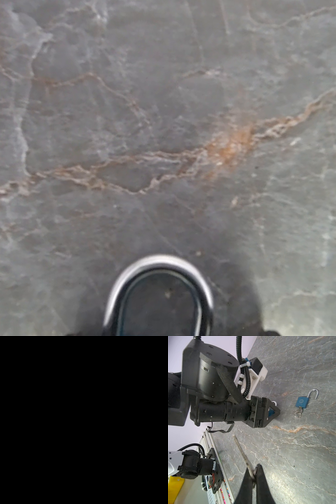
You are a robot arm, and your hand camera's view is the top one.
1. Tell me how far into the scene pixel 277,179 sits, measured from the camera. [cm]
9.7
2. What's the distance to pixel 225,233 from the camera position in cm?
9.7
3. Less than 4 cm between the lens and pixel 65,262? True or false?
false
